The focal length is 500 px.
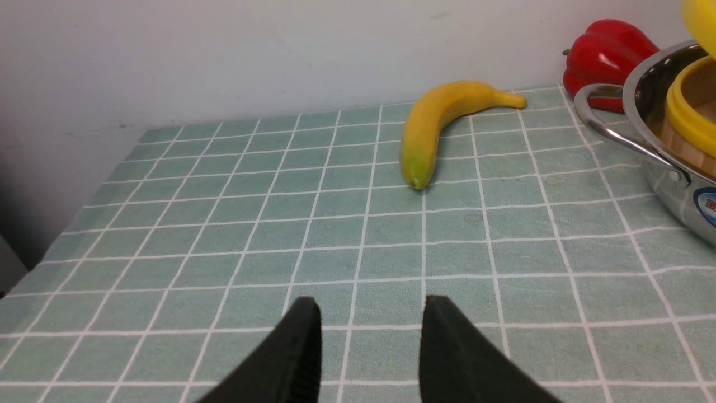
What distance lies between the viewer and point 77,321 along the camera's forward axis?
36.5 cm

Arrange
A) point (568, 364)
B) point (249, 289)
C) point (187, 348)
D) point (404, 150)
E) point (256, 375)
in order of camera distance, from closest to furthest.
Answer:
1. point (256, 375)
2. point (568, 364)
3. point (187, 348)
4. point (249, 289)
5. point (404, 150)

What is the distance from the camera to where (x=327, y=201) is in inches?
17.06

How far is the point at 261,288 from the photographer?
36.3 centimetres

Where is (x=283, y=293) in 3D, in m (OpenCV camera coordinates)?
(-0.054, 0.060, 0.355)

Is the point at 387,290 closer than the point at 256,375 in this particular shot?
No

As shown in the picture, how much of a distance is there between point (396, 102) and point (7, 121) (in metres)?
0.465

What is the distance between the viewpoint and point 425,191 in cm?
42.4

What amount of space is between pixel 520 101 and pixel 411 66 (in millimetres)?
118

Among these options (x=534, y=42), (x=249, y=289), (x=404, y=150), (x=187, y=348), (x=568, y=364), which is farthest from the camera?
(x=534, y=42)

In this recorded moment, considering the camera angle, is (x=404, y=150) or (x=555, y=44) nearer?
(x=404, y=150)

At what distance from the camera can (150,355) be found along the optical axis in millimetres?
330

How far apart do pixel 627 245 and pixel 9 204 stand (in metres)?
0.745

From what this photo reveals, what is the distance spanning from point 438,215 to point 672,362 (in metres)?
0.180

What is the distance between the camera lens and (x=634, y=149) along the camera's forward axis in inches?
12.56

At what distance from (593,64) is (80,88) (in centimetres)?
53.9

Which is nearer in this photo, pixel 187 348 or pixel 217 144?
pixel 187 348

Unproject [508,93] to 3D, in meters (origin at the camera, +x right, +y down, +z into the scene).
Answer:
(0.158, -0.122, 0.540)

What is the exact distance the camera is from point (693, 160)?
0.314 meters

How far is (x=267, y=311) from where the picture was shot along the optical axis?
1.129 feet

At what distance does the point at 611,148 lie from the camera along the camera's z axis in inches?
17.06

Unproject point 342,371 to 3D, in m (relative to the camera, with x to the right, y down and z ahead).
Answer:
(-0.010, 0.096, 0.296)

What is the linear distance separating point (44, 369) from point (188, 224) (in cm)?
15.2
